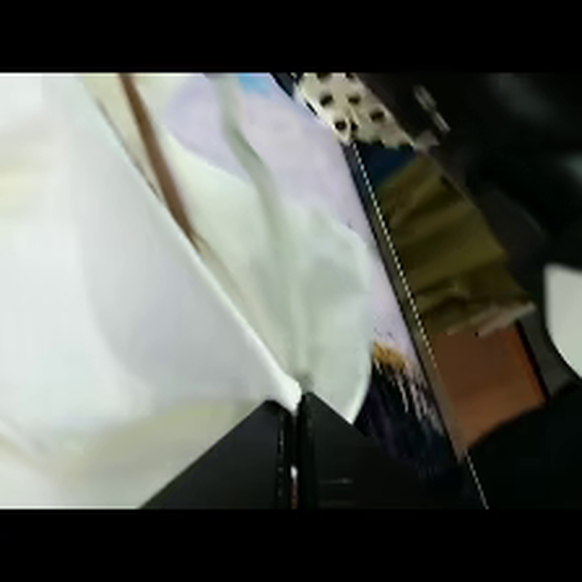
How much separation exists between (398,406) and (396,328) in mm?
161

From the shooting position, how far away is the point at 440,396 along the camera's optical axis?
1.106m

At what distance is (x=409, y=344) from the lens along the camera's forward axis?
1.100 m

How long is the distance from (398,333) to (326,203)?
258 millimetres

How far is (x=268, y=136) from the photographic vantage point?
970mm

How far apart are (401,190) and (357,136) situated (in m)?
0.168

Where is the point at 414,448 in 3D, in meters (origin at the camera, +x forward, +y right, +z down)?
(0.961, 0.213, 0.222)

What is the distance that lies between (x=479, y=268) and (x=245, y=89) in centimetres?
78.3

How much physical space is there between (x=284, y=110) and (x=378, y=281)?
335mm

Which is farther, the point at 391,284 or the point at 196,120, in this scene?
the point at 391,284

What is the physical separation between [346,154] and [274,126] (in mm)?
216

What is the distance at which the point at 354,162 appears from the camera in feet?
3.803

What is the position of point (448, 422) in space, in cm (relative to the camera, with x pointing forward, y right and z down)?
(108.8, 30.0, 20.6)

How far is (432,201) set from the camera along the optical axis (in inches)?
51.61

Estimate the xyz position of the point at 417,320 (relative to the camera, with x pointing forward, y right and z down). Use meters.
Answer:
(1.160, 0.262, 0.031)

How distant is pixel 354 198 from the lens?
1136mm

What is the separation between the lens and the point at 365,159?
119.3 cm

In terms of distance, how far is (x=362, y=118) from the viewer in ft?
3.704

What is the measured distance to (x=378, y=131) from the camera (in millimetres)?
1160
